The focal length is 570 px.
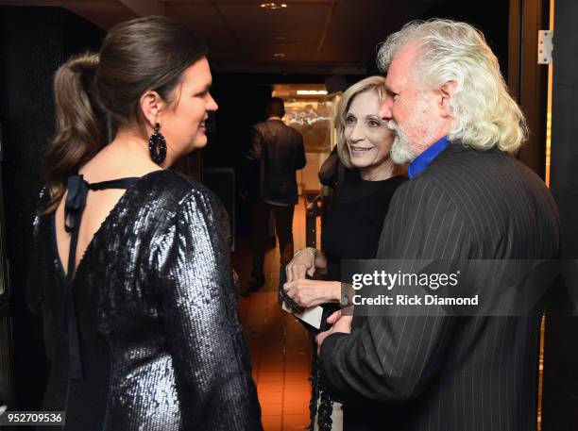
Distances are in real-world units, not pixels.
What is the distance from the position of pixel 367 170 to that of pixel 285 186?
4483mm

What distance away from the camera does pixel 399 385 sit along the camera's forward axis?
1092 mm

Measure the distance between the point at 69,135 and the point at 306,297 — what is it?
871mm

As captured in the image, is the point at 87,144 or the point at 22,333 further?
the point at 22,333

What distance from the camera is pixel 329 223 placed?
204 centimetres

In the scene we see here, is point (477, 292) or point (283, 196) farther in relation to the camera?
point (283, 196)

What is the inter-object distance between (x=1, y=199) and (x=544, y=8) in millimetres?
2281

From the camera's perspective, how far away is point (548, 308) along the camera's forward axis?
1495 millimetres

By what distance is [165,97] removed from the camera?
43.6 inches

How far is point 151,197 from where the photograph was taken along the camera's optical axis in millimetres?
1024

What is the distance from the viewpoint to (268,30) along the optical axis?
5.54 meters

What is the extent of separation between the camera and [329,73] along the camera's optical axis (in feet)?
28.9

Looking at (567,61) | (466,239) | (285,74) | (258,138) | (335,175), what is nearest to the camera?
(466,239)

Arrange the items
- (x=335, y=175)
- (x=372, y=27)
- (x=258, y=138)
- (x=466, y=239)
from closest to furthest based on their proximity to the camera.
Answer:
(x=466, y=239), (x=335, y=175), (x=372, y=27), (x=258, y=138)

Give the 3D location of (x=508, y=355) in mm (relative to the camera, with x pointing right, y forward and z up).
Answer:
(455, 1179, -290)

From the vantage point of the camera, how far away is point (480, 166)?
118 centimetres

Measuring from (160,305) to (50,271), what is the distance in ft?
0.89

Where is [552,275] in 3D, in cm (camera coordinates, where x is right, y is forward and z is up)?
(63, 135, -14)

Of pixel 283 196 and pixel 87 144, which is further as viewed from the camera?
pixel 283 196

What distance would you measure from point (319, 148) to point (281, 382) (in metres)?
9.11

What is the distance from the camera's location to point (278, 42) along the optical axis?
636cm

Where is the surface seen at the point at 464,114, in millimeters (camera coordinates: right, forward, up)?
(378, 1228, 218)

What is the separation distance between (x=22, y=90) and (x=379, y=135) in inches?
73.4
